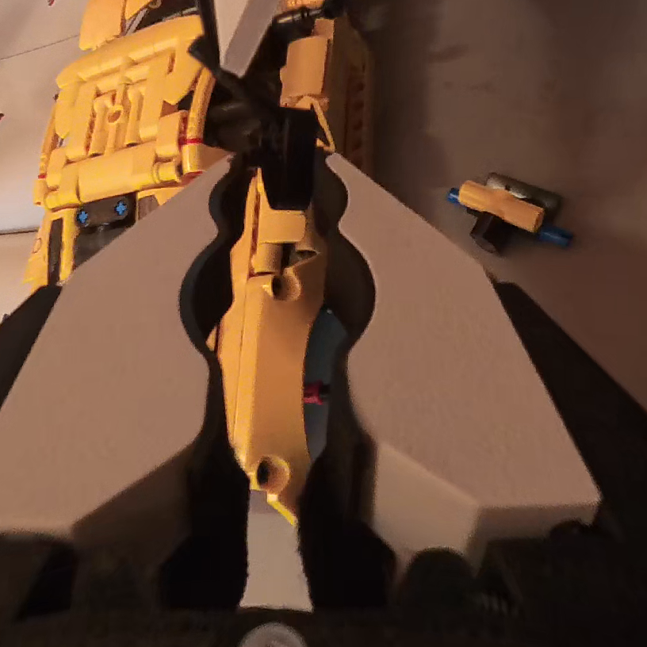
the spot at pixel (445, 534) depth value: 71mm
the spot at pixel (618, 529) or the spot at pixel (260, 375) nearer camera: the spot at pixel (618, 529)
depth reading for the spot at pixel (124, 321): 87mm
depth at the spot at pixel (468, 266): 100mm
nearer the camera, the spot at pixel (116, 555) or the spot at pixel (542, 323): the spot at pixel (116, 555)
